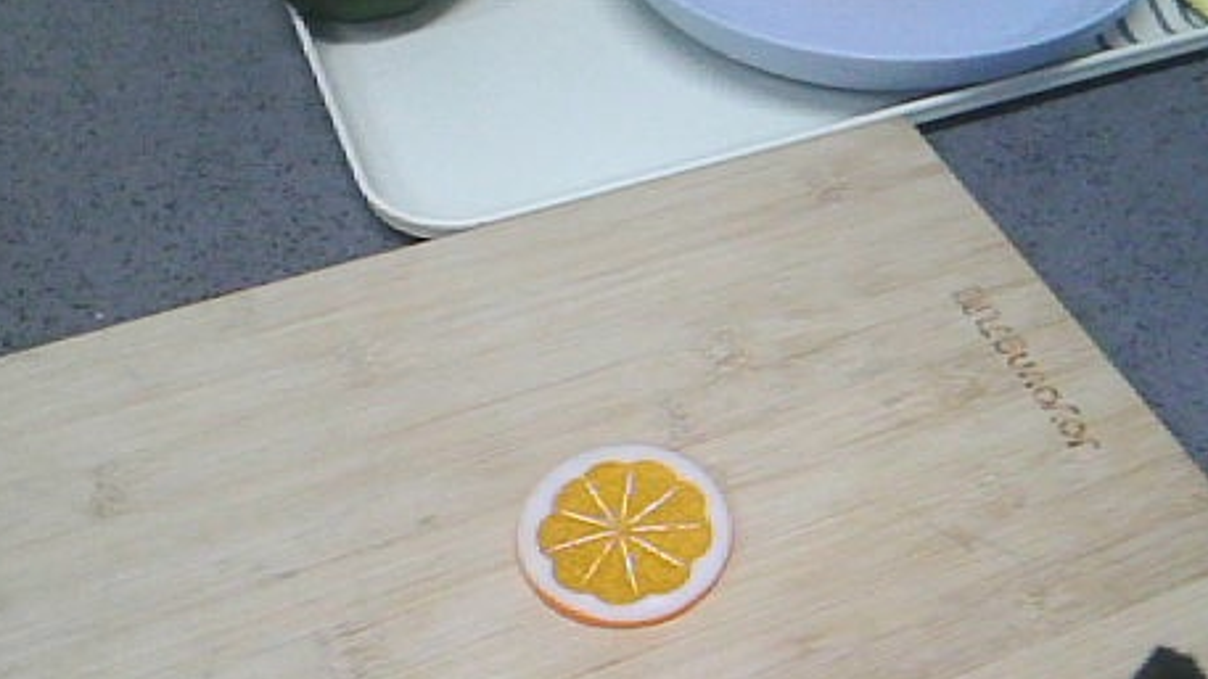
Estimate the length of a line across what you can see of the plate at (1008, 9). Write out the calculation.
Actual size ≈ 16.4 cm
Edge pixels: (664, 17), (1116, 17)
Size in the image = 1116 − 664 = 452 px
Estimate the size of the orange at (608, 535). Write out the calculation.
Actual size ≈ 5.6 cm
Edge pixels: (519, 535), (730, 535)
Size in the image = 730 − 519 = 211 px
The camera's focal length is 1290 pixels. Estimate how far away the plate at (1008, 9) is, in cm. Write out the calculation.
Distance from the camera = focal length × actual size / size in the image = 1290 × 16.4 / 452 = 46.8 cm
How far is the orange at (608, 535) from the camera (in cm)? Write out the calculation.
Distance from the camera = focal length × actual size / size in the image = 1290 × 5.6 / 211 = 34.2 cm
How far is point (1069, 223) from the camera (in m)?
0.444
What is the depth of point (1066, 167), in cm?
46.1
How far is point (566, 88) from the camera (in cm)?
47.9
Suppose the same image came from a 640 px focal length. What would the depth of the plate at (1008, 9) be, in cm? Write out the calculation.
Distance from the camera = focal length × actual size / size in the image = 640 × 16.4 / 452 = 23.2 cm
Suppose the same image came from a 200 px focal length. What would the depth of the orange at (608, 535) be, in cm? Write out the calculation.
Distance from the camera = focal length × actual size / size in the image = 200 × 5.6 / 211 = 5.3 cm
